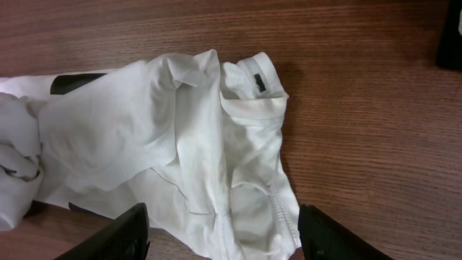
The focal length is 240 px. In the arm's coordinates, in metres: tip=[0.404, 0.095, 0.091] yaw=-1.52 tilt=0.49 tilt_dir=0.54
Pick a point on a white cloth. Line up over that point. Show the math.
White cloth: pixel (161, 136)
Spot straight below the gripper: (257, 175)
Gap right in the image ≈ -0.071 m
Gap up in the image ≈ 0.029 m
Image right, in the arm's axes = (cos(yaw), sin(yaw)) = (cos(-1.52), sin(-1.52)) = (0.051, -0.999)
Image up, in the arm's axes = (-sin(yaw), cos(yaw)) = (0.999, 0.051)
Move = gap right × image right + gap up × image up = -0.071 × (0.051, -0.999) + 0.029 × (0.999, 0.051) = (0.025, 0.072) m
New position = tip + move = (0.404, 0.095) + (0.025, 0.072) = (0.429, 0.167) m
Length of the move = √(0.025² + 0.072²) = 0.076 m
Lined up before moving (within 0.02 m)? 0.076 ≥ 0.02, so no
